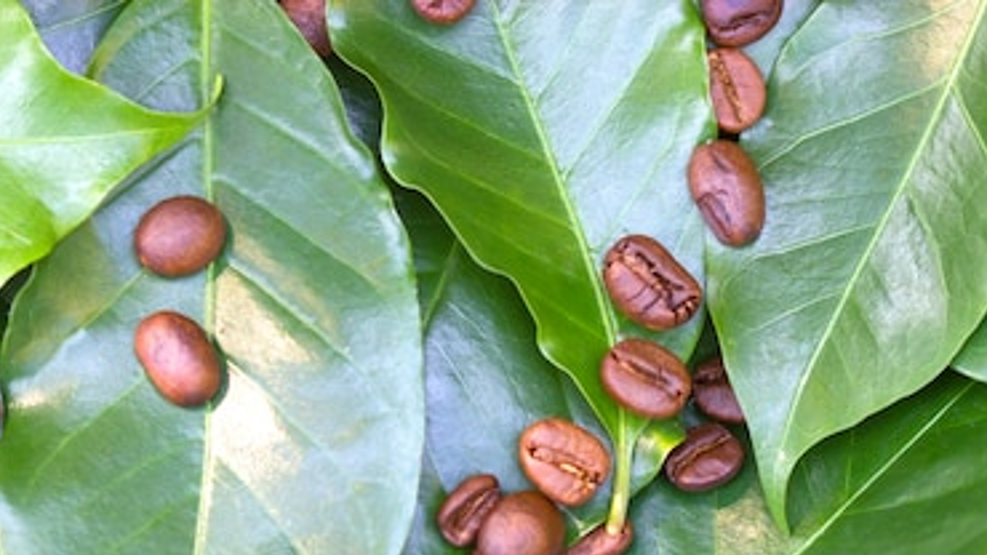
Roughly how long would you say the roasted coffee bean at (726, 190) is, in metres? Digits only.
0.012
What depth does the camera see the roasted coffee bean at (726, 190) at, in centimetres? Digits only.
29.1
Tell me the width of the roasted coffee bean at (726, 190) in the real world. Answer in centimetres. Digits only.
0.8
